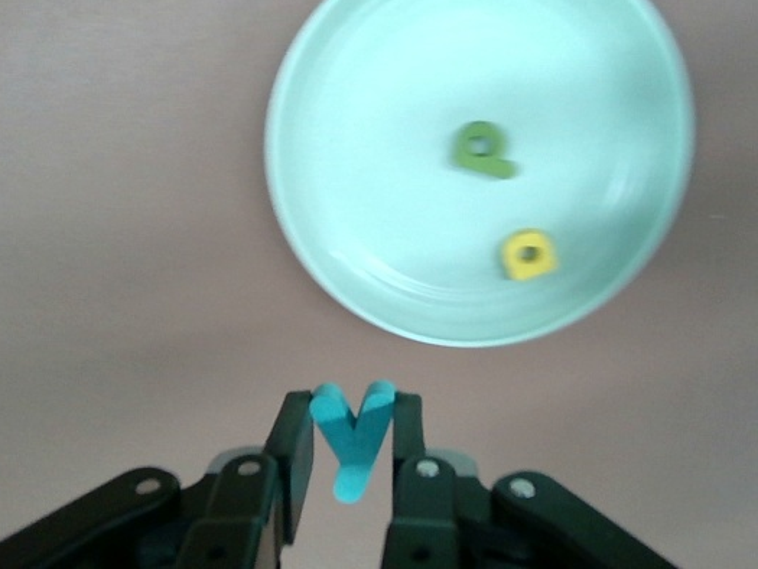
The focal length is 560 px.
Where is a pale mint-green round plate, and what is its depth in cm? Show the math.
Pixel: (506, 28)
Opposite edges: (266, 137), (692, 137)
Apparent size = 692 - 266 = 426 px
True size: about 20.0 cm
Depth = focal length * true size / apparent size = 560 * 20.0 / 426 = 26.3 cm
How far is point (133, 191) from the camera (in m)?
0.30
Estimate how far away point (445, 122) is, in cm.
27.9
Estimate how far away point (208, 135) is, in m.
0.29
